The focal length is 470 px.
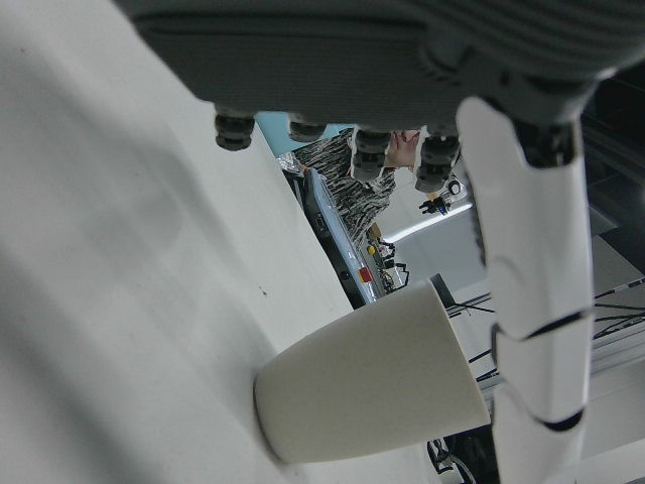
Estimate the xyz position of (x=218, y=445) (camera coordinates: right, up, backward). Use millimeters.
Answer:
(-43, -83, -190)

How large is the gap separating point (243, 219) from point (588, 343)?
11.21 inches

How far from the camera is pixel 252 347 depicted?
26.8 cm

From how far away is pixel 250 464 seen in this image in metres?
0.209

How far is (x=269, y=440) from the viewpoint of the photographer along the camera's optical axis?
0.234m

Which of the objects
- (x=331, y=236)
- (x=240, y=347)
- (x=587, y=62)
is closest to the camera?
(x=587, y=62)

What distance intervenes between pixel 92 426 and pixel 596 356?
2.831 ft

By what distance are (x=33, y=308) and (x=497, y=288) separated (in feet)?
0.392

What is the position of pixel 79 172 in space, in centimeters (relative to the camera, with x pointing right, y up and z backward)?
(-9.1, 2.5, -17.3)

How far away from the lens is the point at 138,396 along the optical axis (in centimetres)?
15.4

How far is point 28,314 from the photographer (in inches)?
4.92

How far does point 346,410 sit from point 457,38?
181mm

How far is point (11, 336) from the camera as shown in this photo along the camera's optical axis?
117mm

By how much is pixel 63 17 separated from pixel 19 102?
0.077 m

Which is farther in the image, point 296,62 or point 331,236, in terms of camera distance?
point 331,236

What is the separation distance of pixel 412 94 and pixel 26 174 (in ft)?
0.406

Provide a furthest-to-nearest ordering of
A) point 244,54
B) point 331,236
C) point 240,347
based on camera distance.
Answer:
point 331,236 → point 240,347 → point 244,54

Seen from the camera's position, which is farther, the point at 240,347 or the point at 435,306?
the point at 240,347

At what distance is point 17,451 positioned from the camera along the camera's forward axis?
10.6 cm

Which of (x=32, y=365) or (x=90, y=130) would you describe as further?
(x=90, y=130)

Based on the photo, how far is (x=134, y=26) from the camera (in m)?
0.081

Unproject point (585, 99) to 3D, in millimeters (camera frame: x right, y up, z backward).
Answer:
(39, 21, -70)

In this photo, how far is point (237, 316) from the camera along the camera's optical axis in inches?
10.44
